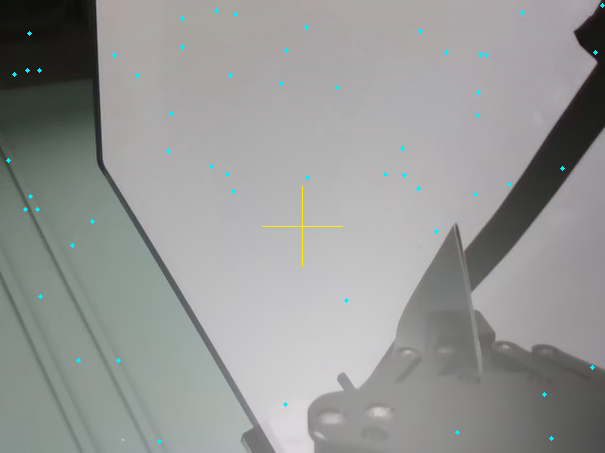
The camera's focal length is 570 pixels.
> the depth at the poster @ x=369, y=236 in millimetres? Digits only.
330
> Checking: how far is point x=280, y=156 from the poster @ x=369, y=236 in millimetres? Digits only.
93
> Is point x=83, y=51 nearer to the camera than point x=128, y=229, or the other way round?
point x=128, y=229
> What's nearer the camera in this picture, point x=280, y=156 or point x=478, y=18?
point x=478, y=18
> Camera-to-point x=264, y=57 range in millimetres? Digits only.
364
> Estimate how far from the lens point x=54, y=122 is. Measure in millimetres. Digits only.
1801
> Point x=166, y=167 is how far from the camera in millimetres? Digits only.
554
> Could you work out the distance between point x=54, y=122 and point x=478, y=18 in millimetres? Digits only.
1812
